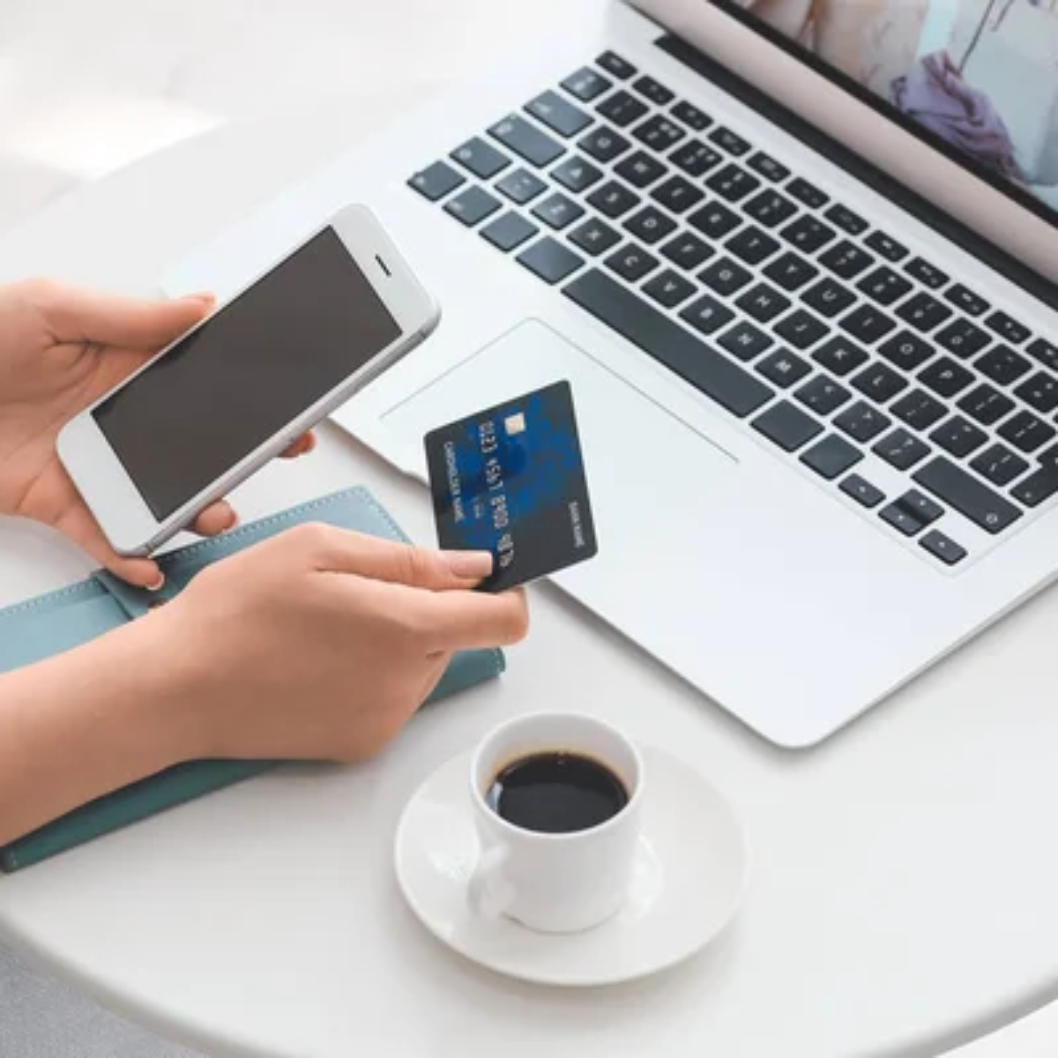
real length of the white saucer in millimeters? 120 millimetres
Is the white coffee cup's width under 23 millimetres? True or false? false
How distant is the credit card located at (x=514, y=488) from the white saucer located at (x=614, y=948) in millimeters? 171 millimetres
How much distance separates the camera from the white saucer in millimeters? 1096 millimetres
